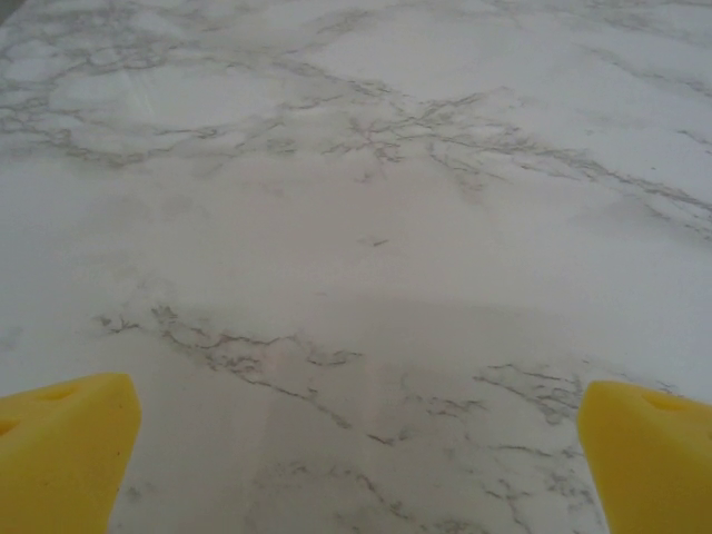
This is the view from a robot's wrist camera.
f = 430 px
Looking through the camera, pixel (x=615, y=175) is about 8 in away.
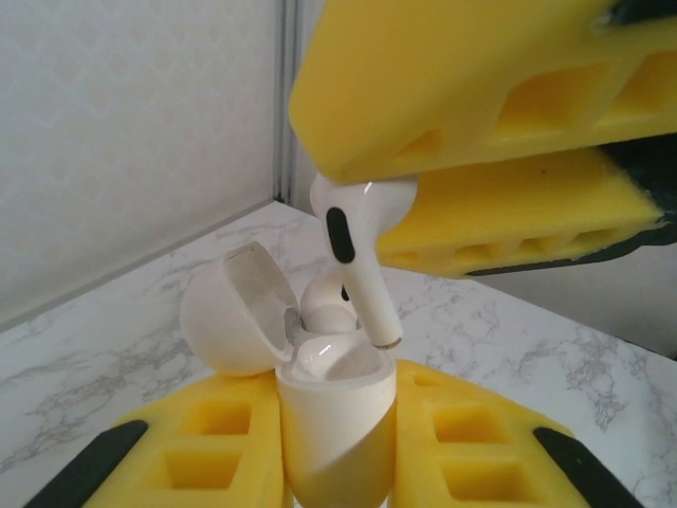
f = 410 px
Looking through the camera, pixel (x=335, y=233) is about 2 in away.
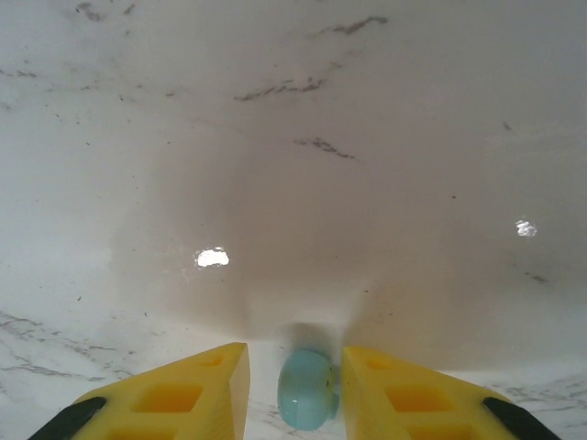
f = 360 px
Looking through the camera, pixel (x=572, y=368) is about 3 in away.
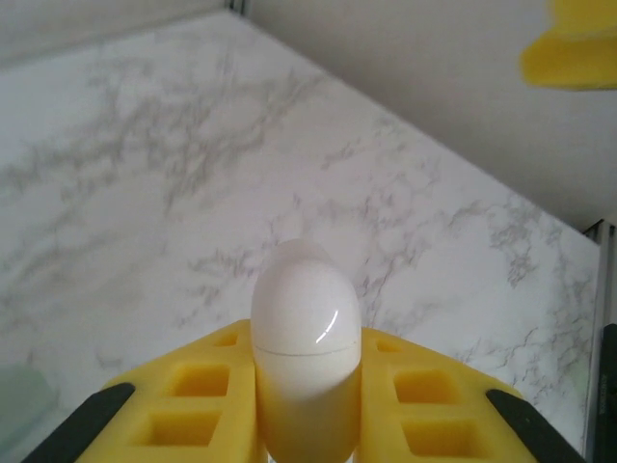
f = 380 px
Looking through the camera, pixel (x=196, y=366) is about 3 in away.
